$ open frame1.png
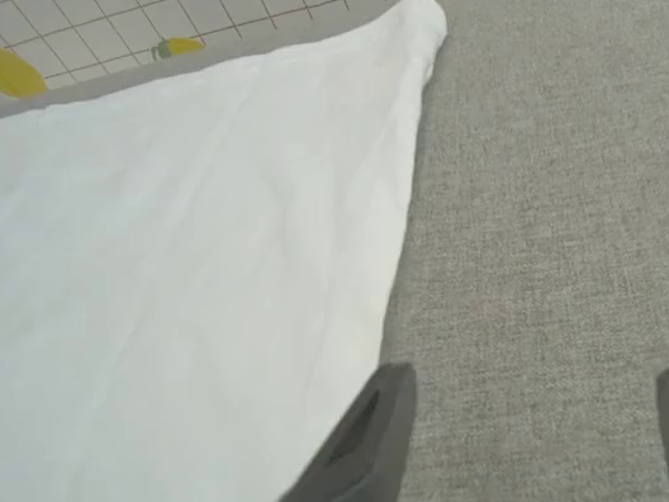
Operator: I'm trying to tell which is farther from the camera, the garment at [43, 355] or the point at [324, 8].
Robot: Checking the garment at [43, 355] against the point at [324, 8], the farther from the camera turns out to be the point at [324, 8].
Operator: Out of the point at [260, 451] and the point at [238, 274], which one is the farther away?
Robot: As for the point at [260, 451] and the point at [238, 274], the farther away is the point at [238, 274].
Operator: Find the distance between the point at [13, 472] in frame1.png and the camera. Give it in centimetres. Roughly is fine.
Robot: The camera sees the point at [13, 472] in frame1.png at a depth of 17 centimetres.
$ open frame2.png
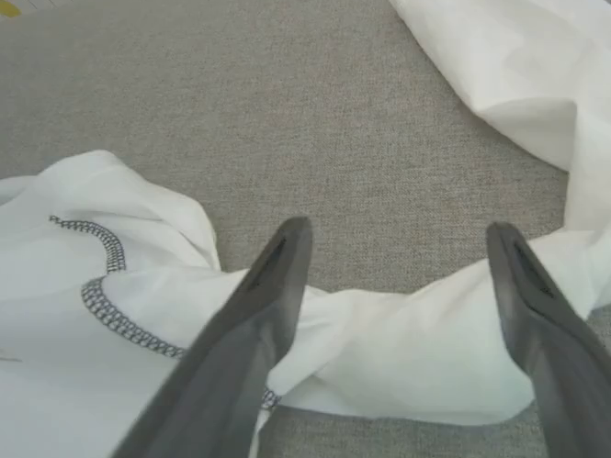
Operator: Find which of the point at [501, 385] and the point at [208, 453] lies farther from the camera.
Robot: Of the point at [501, 385] and the point at [208, 453], the more remote from the camera is the point at [501, 385].
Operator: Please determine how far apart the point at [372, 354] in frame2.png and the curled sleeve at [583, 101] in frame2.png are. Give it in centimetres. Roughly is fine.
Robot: Straight-line distance, the point at [372, 354] in frame2.png to the curled sleeve at [583, 101] in frame2.png: 12 centimetres.
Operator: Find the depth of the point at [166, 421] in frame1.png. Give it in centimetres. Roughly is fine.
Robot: The z-distance from the camera to the point at [166, 421] in frame1.png is 16 centimetres.
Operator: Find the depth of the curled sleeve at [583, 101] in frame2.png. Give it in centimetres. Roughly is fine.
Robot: Measured from the camera, the curled sleeve at [583, 101] in frame2.png is 15 centimetres away.
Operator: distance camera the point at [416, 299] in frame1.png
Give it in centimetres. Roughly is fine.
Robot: Relative to the camera, the point at [416, 299] in frame1.png sits at a depth of 16 centimetres.
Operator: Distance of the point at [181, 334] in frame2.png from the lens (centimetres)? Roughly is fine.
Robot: The z-distance from the camera to the point at [181, 334] in frame2.png is 15 centimetres.
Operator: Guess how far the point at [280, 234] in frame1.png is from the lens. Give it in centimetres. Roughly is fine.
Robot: The range from the camera to the point at [280, 234] in frame1.png is 20 centimetres.
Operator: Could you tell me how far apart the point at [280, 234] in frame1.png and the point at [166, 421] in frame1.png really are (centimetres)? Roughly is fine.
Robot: Measured point to point, the point at [280, 234] in frame1.png and the point at [166, 421] in frame1.png are 6 centimetres apart.
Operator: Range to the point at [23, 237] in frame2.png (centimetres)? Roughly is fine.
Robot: The depth of the point at [23, 237] in frame2.png is 24 centimetres.
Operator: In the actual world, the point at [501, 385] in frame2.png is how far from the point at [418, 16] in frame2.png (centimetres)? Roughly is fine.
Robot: The real-world distance between the point at [501, 385] in frame2.png and the point at [418, 16] in frame2.png is approximately 18 centimetres.
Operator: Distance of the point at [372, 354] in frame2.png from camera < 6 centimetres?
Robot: No.
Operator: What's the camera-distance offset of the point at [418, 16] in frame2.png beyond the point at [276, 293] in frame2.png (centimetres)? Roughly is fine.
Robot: Depth-wise, the point at [418, 16] in frame2.png exceeds the point at [276, 293] in frame2.png by 13 centimetres.
